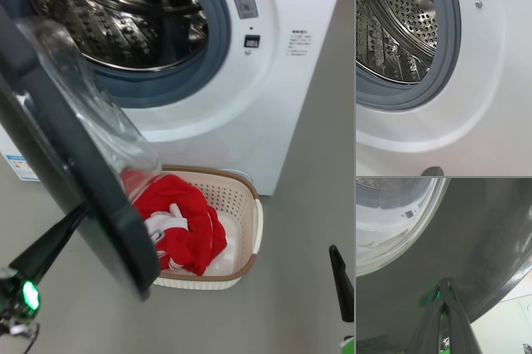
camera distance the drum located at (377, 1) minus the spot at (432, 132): 38.1cm
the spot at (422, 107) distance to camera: 53.1cm
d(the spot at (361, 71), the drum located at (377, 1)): 34.8cm
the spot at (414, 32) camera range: 91.3cm
